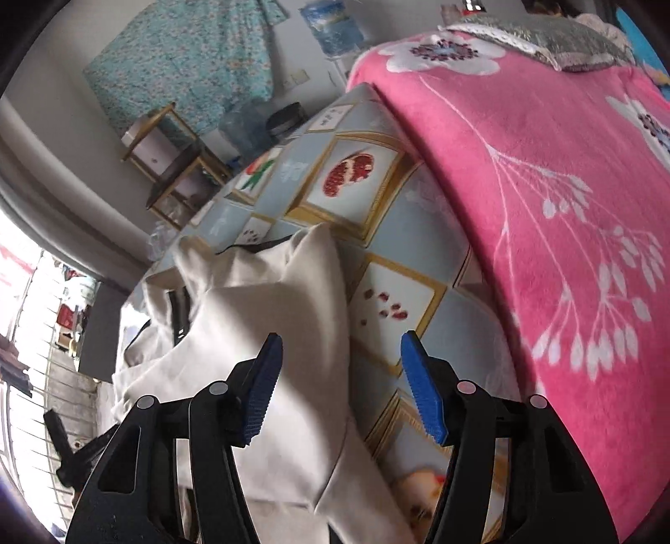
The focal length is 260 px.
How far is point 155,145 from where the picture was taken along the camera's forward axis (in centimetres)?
116.0

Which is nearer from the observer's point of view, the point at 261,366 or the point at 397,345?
the point at 261,366

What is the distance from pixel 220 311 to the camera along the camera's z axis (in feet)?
0.550

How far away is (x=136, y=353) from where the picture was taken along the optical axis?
0.293 meters

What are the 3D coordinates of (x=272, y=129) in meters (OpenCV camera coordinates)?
(-0.392, -0.827, 1.257)

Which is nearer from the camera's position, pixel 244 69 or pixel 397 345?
pixel 397 345

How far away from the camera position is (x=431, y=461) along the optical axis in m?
0.107

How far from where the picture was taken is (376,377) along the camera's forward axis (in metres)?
0.140

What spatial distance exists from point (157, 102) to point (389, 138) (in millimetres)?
1823

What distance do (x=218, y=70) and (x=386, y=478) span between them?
6.098 feet

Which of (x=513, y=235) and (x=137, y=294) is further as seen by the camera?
(x=137, y=294)

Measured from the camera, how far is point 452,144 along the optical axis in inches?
7.24

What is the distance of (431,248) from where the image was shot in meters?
0.156

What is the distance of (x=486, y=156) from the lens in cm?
15.9

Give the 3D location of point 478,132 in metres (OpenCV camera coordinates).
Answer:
(0.112, -0.117, 0.165)

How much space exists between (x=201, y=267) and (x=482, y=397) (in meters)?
0.278

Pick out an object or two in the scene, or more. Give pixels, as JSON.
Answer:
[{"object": "pink blanket", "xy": [565, 209]}]

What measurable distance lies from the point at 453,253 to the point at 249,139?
164.3cm
